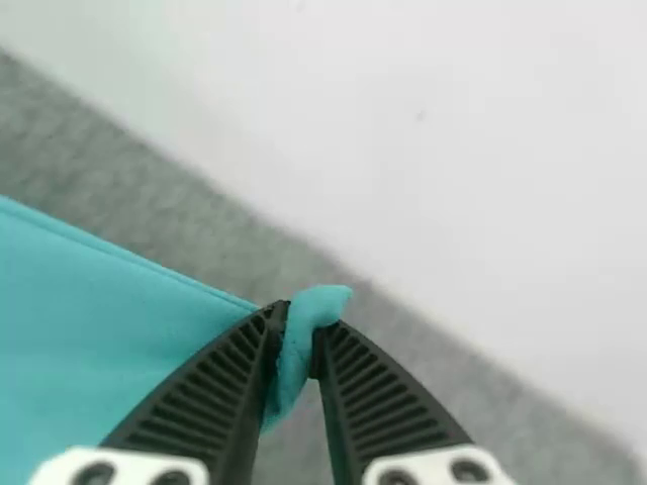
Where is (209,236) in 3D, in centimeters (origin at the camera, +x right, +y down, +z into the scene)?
(-7.6, -0.4, 28.0)

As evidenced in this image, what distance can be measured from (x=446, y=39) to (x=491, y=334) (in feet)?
0.76

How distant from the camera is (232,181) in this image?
0.31 m

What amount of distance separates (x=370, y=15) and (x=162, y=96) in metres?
0.13

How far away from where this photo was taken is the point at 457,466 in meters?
0.08

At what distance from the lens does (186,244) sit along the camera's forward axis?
27.0 cm

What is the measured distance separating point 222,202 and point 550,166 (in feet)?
0.67

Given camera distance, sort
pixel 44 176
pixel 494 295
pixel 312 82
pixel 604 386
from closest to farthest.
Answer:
1. pixel 44 176
2. pixel 312 82
3. pixel 494 295
4. pixel 604 386

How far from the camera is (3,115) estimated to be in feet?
0.79

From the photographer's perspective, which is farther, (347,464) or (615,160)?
(615,160)

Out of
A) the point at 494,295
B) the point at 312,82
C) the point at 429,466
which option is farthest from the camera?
the point at 494,295

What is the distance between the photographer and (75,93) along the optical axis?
269 millimetres

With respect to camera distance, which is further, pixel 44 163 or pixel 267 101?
pixel 267 101

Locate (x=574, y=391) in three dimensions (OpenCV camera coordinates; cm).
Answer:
(21.1, 13.0, 40.0)

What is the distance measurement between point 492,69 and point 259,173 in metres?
0.15

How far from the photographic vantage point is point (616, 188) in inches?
10.91

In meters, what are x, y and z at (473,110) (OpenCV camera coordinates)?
(0.082, -0.077, 0.266)

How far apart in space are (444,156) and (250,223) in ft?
0.43

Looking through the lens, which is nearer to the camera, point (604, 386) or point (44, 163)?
point (44, 163)

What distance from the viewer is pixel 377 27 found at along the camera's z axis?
251mm

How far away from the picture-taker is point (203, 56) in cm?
27.5

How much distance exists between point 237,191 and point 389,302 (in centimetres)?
13.9

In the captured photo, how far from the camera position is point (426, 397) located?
94 mm
